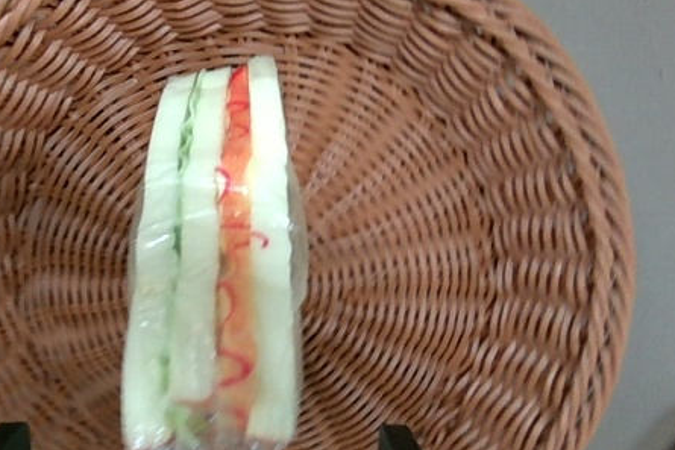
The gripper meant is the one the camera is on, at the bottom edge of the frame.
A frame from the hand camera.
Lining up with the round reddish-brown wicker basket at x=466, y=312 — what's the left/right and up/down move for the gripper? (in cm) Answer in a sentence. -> Lining the jaws up with the round reddish-brown wicker basket at x=466, y=312 requires a translation of 11.0 cm to the right and 0.4 cm up.
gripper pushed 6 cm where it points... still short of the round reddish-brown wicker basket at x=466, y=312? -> yep
